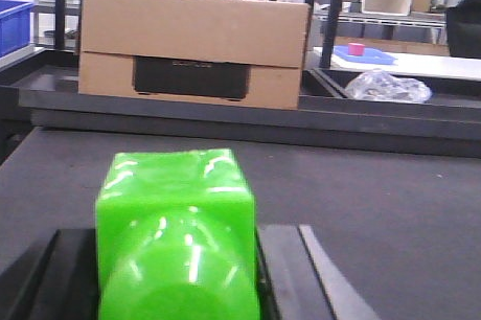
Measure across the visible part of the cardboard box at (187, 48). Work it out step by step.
Actual size ≈ 44.4 cm
Endpoints: (81, 40), (302, 57)
Size in pixels = √((302 - 81)² + (57 - 40)²) = 222 px
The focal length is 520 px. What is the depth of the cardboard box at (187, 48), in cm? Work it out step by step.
Depth = focal length × actual size / size in pixels = 520 × 44.4 / 222 = 104.0 cm
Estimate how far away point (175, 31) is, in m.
1.03
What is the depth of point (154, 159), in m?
0.12
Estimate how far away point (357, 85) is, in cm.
180.5
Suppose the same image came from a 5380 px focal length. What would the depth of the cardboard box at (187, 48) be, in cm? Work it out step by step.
Depth = focal length × actual size / size in pixels = 5380 × 44.4 / 222 = 1076.0 cm
